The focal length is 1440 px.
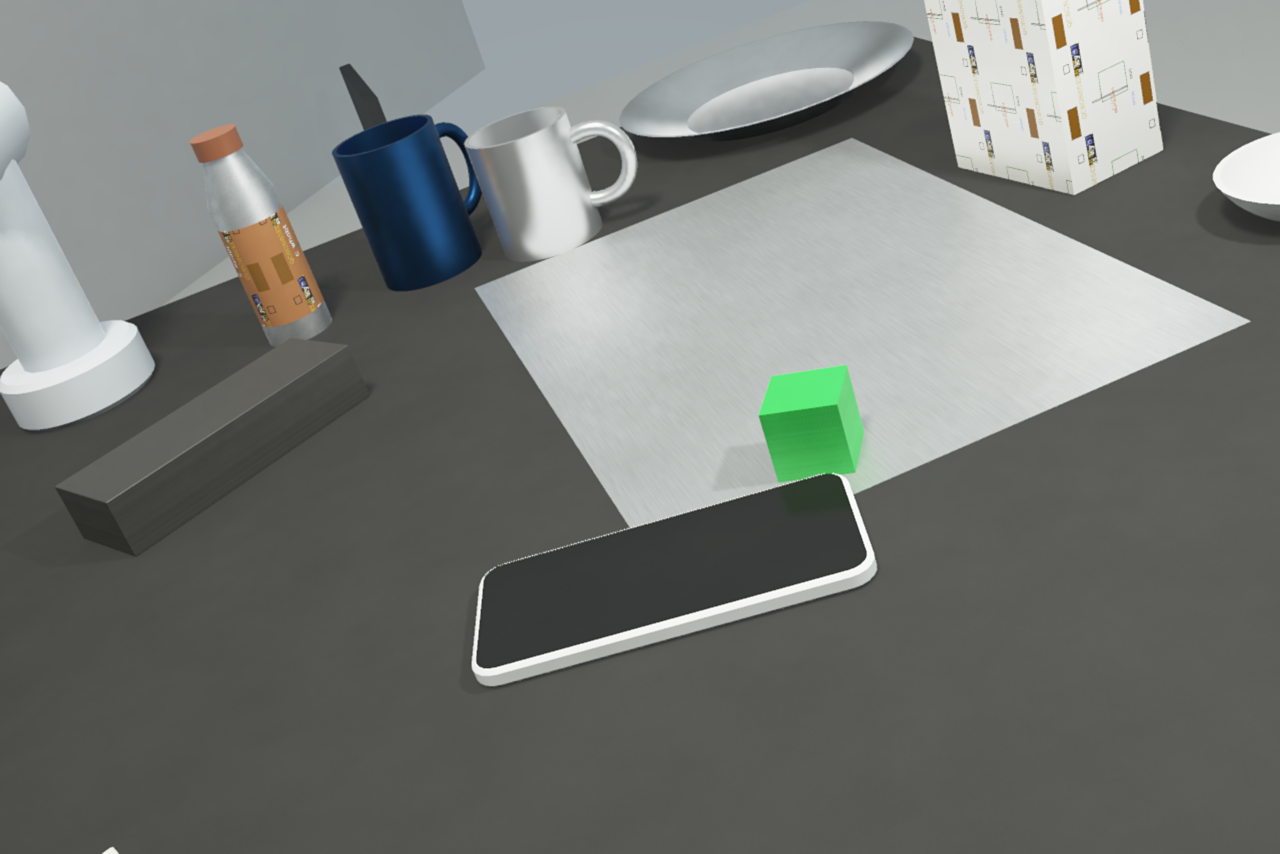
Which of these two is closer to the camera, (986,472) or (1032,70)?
(986,472)

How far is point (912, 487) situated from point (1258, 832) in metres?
0.219

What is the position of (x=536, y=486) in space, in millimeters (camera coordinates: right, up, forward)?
(-48, -28, 674)

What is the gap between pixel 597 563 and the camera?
1.912 ft

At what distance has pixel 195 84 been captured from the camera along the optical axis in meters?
4.607

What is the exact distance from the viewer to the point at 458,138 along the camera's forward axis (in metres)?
0.999

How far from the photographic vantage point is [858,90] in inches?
41.79

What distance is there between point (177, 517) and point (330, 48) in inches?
186.64

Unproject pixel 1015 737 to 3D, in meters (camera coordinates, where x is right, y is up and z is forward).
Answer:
(0.115, -0.095, 0.441)

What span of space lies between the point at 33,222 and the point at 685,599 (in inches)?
22.68

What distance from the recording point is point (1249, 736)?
41.3cm

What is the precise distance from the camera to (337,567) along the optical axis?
66.3 cm

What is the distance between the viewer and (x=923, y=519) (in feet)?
1.826

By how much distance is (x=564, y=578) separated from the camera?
1.904 ft

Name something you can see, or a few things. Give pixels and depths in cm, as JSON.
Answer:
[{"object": "mug", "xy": [411, 200], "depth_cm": 93.9}, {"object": "plate", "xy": [767, 83], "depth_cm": 113.5}]

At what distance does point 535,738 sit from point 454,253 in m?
0.514

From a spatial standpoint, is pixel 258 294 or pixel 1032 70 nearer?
pixel 1032 70

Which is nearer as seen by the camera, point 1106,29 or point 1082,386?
point 1082,386
